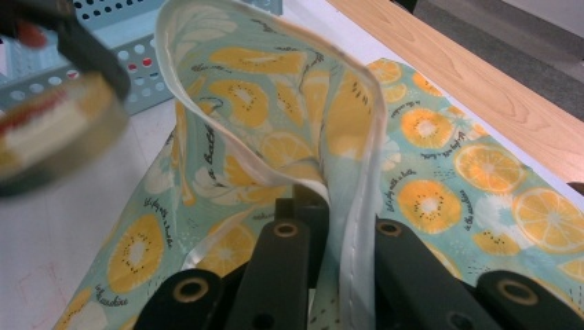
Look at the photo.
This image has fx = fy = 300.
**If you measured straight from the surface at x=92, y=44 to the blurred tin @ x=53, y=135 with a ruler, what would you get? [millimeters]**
Between the surface at x=92, y=44 and the blurred tin @ x=53, y=135, the distance is 58 millimeters.

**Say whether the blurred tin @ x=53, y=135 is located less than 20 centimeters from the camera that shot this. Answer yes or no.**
yes

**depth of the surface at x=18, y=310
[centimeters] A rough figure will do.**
Seen from the camera, the surface at x=18, y=310 lies at a depth of 22 centimeters.

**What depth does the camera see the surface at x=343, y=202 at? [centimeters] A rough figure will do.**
Looking through the camera, the surface at x=343, y=202 is about 8 centimeters away.

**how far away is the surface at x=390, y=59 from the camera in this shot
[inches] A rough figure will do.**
In camera coordinates, the surface at x=390, y=59 has a depth of 13 inches.

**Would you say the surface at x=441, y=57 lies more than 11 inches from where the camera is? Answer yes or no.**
yes

